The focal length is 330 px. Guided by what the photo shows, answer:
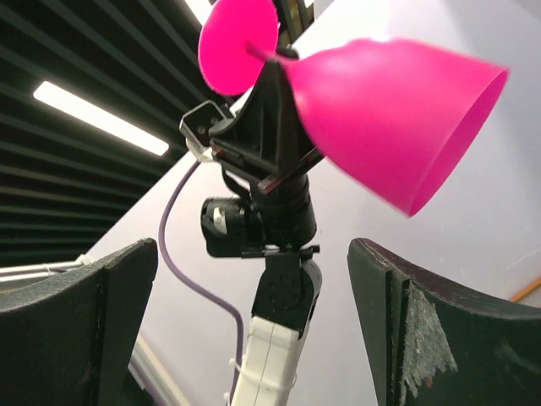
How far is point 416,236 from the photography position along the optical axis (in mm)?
632

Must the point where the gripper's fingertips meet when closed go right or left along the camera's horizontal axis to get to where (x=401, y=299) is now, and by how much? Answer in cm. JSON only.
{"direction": "right", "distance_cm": 4.6}

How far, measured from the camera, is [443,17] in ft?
2.175

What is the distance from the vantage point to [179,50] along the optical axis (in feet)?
7.551

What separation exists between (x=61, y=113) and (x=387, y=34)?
1.999m

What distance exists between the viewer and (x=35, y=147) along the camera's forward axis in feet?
6.688

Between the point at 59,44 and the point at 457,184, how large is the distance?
6.263ft

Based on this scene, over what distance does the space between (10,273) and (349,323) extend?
2.189 feet

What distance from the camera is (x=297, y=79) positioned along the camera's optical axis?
0.639 feet

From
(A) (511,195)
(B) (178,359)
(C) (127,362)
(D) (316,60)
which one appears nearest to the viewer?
(C) (127,362)

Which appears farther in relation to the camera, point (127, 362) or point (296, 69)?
point (296, 69)

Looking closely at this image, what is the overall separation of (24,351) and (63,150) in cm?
261.0

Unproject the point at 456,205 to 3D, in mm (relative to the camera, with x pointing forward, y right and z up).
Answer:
(615, 346, 0)

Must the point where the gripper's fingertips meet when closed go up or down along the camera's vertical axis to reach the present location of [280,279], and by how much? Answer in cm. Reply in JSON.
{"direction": "down", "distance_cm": 5.5}

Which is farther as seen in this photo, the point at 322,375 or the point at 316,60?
the point at 322,375

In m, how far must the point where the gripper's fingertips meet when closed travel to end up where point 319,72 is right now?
0.098

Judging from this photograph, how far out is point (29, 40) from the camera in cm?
160.8

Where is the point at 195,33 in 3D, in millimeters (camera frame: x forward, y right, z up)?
(2350, -537, 1229)

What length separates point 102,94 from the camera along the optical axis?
2.135m

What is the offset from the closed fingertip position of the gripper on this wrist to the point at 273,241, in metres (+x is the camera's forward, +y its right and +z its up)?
(0.206, 0.011, -0.021)

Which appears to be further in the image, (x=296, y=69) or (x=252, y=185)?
(x=252, y=185)

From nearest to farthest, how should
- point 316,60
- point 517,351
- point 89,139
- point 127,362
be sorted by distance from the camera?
point 517,351 → point 127,362 → point 316,60 → point 89,139

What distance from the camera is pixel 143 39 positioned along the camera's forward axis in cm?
196.3

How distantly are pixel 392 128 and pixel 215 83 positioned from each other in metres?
0.148

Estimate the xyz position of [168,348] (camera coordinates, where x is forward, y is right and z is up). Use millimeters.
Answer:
(755, -234, -324)

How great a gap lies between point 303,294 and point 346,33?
2.051ft

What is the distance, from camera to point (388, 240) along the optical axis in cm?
64.6
